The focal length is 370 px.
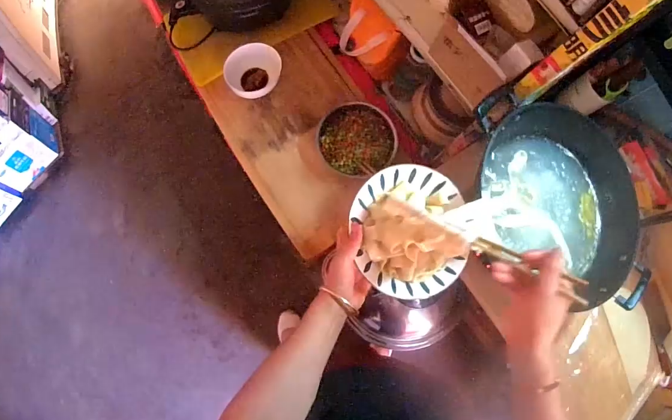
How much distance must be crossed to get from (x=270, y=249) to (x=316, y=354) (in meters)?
1.05

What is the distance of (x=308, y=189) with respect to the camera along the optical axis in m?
0.94

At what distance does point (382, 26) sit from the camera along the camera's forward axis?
872 mm

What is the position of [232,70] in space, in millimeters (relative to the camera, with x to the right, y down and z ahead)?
(-288, -365, 910)

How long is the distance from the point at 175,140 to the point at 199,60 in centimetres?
59.3

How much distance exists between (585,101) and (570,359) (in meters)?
0.60

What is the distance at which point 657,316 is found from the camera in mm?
742

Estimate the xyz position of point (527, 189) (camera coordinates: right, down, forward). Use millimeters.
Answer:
(353, -41, 621)

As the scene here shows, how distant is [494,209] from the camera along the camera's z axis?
0.59m

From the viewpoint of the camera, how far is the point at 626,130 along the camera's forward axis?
0.60 meters

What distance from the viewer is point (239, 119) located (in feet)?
3.10

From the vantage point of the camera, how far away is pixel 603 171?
2.055 feet

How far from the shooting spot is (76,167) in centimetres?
142.1

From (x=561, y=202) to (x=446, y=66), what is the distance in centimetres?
36.1

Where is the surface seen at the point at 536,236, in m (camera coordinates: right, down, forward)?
(0.363, 0.048, 0.603)

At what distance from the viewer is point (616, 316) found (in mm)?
716
